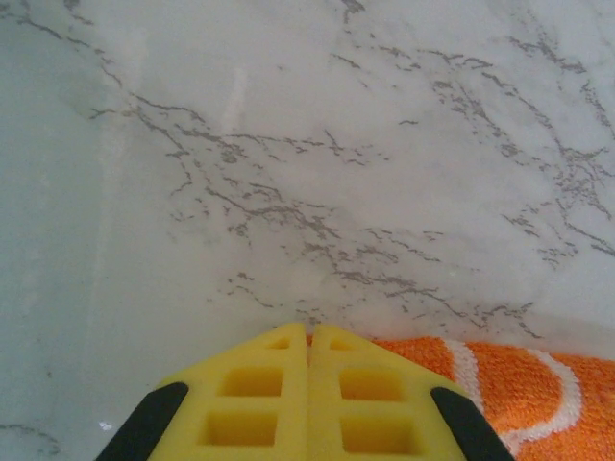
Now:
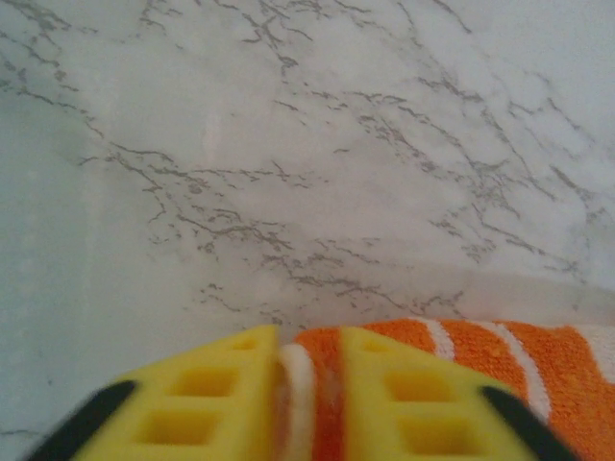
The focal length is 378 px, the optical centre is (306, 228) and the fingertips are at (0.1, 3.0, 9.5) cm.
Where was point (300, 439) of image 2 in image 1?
out of view
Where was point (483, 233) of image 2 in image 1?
[565, 235]
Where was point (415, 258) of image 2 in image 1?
[482, 259]
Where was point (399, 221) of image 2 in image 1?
[468, 213]
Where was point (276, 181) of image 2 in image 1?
[327, 154]
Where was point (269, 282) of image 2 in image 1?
[309, 276]
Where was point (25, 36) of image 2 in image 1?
out of view
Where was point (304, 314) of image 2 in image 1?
[347, 316]
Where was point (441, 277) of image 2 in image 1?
[510, 283]
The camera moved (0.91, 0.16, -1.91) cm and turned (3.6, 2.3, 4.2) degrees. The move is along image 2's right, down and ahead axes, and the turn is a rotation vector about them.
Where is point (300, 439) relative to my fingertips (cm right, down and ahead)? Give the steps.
In image 1: out of view, so can't triangulate
Estimated depth ≈ 8.1 cm
Right of the camera = (x − centre x) × depth ÷ focal length = (300 − 306) × 8.1 ÷ 378 = -0.1 cm
Down from the camera = (y − centre y) × depth ÷ focal length = (439 − 228) × 8.1 ÷ 378 = 4.5 cm
Offset = (right, down, depth) − fingertips = (-0.1, 4.5, 8.1) − (0.1, 3.0, 9.5) = (-0.2, 1.5, -1.4) cm
Between the fingers? yes
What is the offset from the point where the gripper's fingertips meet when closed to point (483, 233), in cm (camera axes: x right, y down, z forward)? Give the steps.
In image 1: (565, 235)
Lens distortion: small
Corrected for the turn = (565, 235) rotated by (-3.6, -2.3, -4.2) degrees = (544, 240)
Disparity in x = 544 − 483 = 61 px
Pixels from centre = 544 − 306 = 238 px
Depth = (focal length × move right − pixels from centre × move ahead) ÷ disparity = (378 × 0.91 − 238 × (-1.91)) ÷ 61 = (343.98 − (-454.58)) ÷ 61 = 798.56 ÷ 61 = 13.1 cm
Right of the camera = (x − centre x) × depth ÷ focal length = (483 − 306) × 13.1 ÷ 378 = 6.1 cm
Down from the camera = (y − centre y) × depth ÷ focal length = (233 − 228) × 13.1 ÷ 378 = 0.2 cm
Offset = (right, down, depth) − fingertips = (6.1, 0.2, 13.1) − (0.1, 3.0, 9.5) = (6.0, -2.8, 3.6) cm
Between the fingers? no
